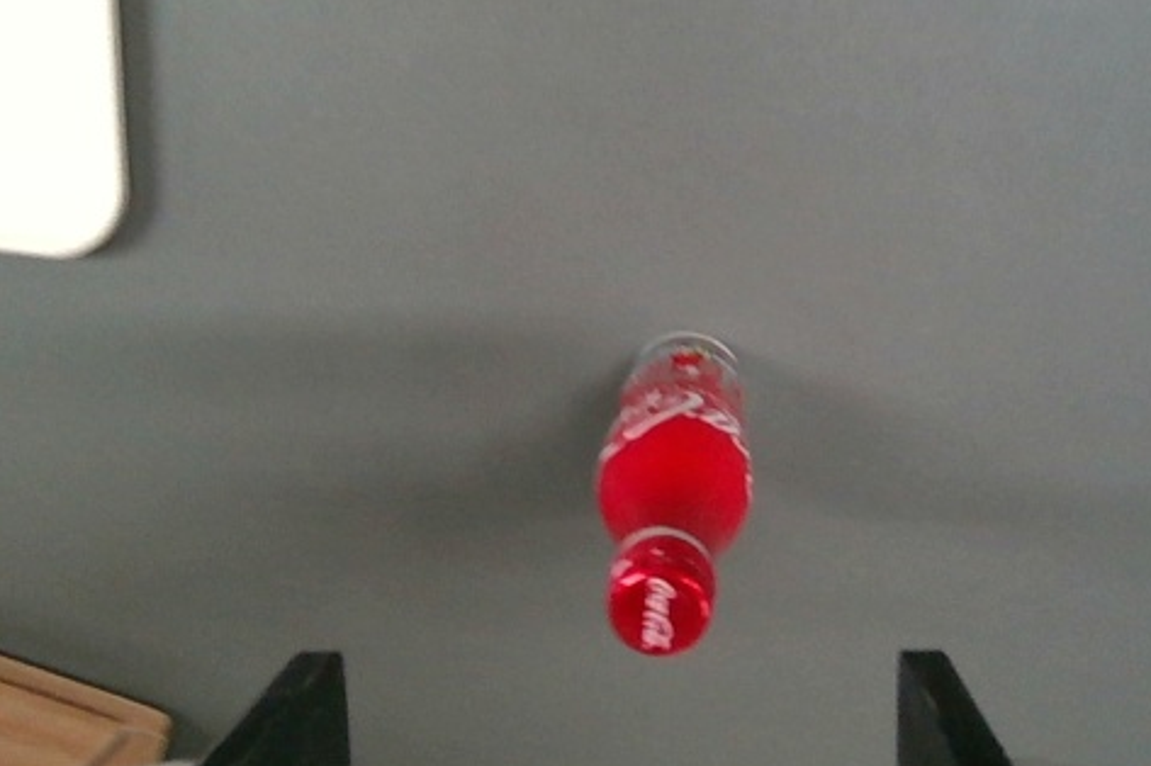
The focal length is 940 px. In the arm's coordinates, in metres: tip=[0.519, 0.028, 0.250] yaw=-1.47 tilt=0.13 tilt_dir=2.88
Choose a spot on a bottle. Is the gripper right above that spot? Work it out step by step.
Bottle: at (672, 472)
Spot straight below the gripper: (678, 321)
Gap right in the picture: about 0.004 m
Gap up in the picture: about -0.014 m
Picture right, in the arm's axes = (cos(yaw), sin(yaw)) = (cos(-1.47), sin(-1.47)) = (0.101, -0.995)
Picture up, in the arm's axes = (-sin(yaw), cos(yaw)) = (0.995, 0.101)
Move = gap right * picture right + gap up * picture up = 0.004 * (0.101, -0.995) + (-0.014) * (0.995, 0.101) = (-0.014, -0.005) m
New position = tip + move = (0.519, 0.028) + (-0.014, -0.005) = (0.505, 0.023) m
Length of the move = sqrt((-0.014)^2 + (-0.005)^2) = 0.015 m
Lined up (within 0.02 m)? 0.015 < 0.02, so yes
